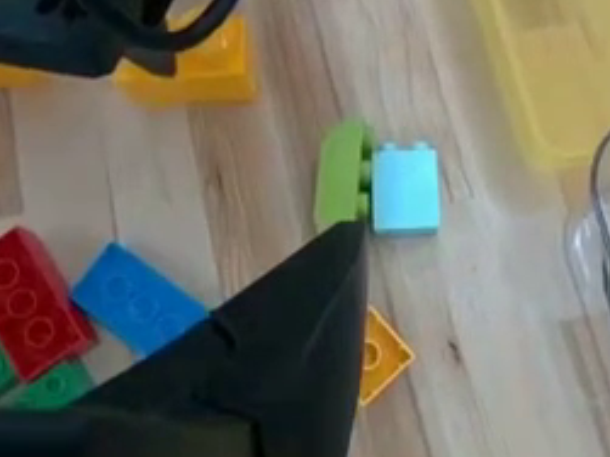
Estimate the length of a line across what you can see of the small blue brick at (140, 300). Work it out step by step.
Physical span ~ 3.2 cm
Opposite edges: (115, 333), (160, 275)
Span in the image = sqrt((160 - 115)**2 + (333 - 275)**2) = 73 px
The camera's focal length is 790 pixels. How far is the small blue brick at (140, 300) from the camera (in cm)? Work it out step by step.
Depth = focal length * physical span / span in the image = 790 * 3.2 / 73 = 34.6 cm
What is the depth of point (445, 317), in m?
0.381
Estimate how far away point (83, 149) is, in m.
0.401
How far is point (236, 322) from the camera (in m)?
0.073
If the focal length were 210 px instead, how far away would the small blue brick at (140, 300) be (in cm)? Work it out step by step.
Depth = focal length * physical span / span in the image = 210 * 3.2 / 73 = 9.2 cm
